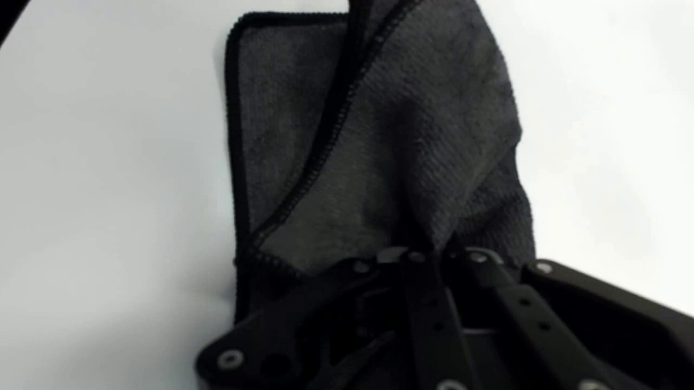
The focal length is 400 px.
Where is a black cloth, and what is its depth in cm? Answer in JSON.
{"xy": [374, 126], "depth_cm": 14.5}
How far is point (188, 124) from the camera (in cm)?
18.6
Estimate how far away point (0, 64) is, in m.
0.187
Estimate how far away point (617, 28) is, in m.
0.208
